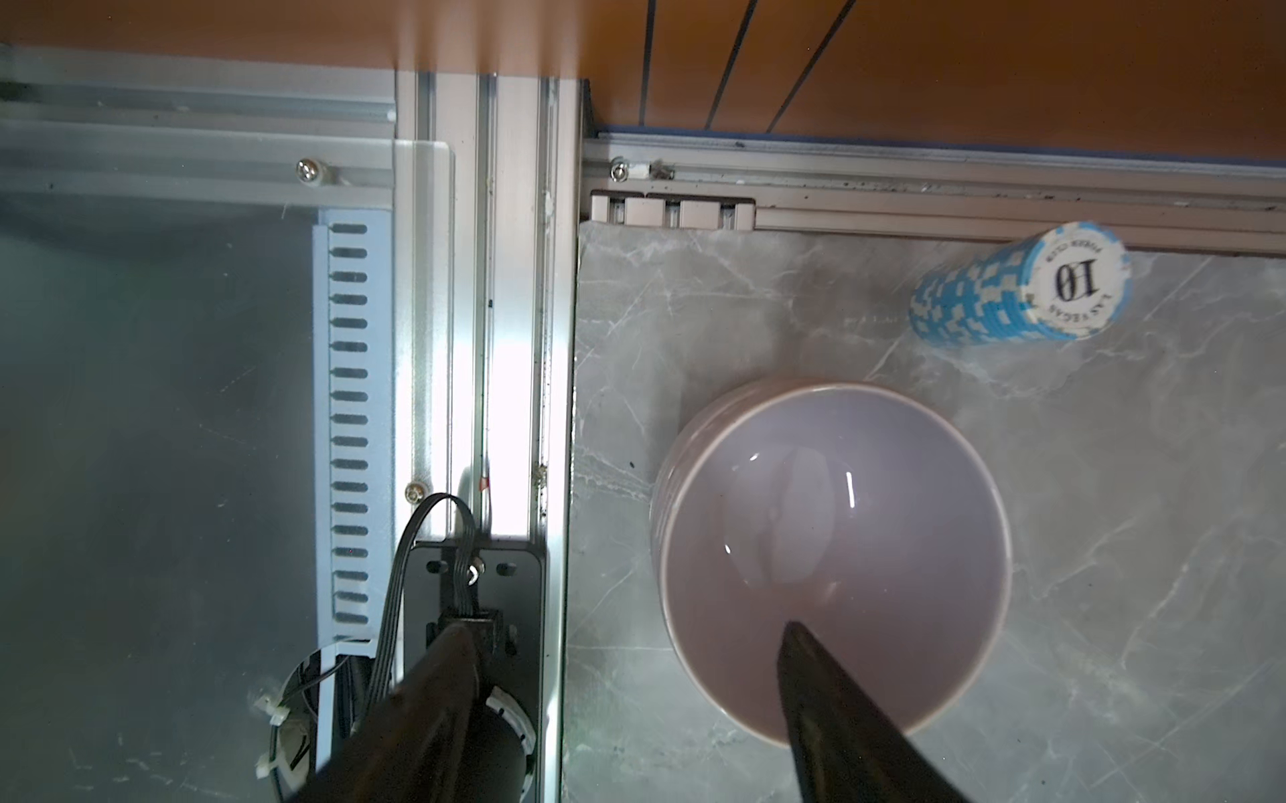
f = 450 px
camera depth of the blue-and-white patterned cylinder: 16 centimetres
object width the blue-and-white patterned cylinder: 3 centimetres
